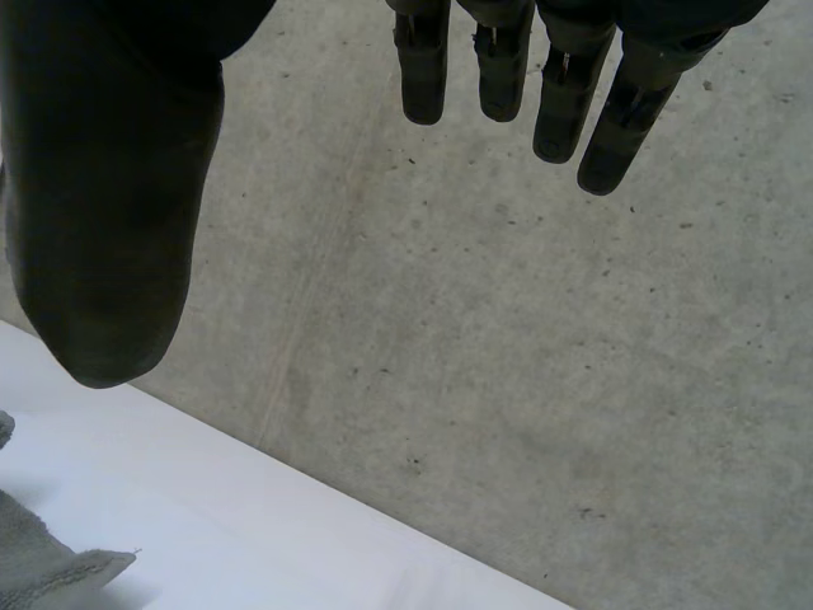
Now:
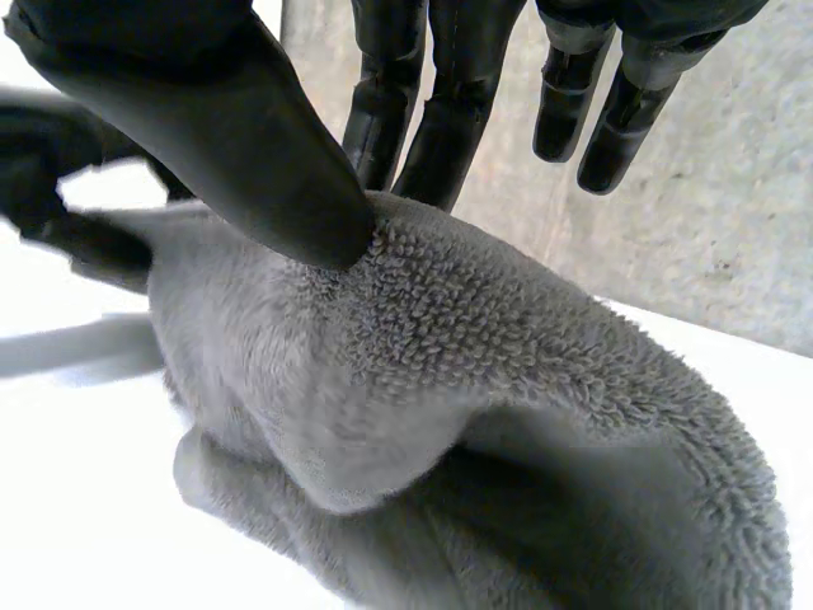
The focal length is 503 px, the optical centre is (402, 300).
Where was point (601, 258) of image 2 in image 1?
[313, 435]
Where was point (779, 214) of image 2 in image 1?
[457, 422]
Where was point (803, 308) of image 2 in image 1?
[471, 510]
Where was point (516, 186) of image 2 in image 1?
[243, 346]
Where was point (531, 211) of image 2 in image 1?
[254, 375]
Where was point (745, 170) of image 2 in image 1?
[435, 378]
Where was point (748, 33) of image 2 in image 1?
[444, 262]
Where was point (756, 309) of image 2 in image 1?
[436, 505]
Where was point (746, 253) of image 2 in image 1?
[431, 453]
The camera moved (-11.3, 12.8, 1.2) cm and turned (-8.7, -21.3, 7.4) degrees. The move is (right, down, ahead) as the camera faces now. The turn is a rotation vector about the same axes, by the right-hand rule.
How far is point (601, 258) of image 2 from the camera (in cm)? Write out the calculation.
Match in image 1: (313, 435)
Lens distortion: small
With the camera's turn undone = (313, 435) rotated by (8.7, 21.3, -7.4) degrees = (515, 354)
Parallax in y = 354 − 258 = 96 px
Pixels from centre = 354 − 300 = 54 px
Depth = (focal length × move down − pixels from centre × move ahead) / parallax = (503 × 12.8 − 54 × 1.2) / 96 = (6438.4 − 64.8) / 96 = 6373.6 / 96 = 66.4 cm
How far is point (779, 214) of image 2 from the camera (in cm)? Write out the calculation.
Match in image 1: (457, 422)
Lens distortion: small
With the camera's turn undone = (457, 422) rotated by (8.7, 21.3, -7.4) degrees = (672, 331)
Parallax in y = 331 − 214 = 117 px
Pixels from centre = 331 − 300 = 31 px
Depth = (focal length × move down − pixels from centre × move ahead) / parallax = (503 × 12.8 − 31 × 1.2) / 117 = (6438.4 − 37.2) / 117 = 6401.2 / 117 = 54.7 cm
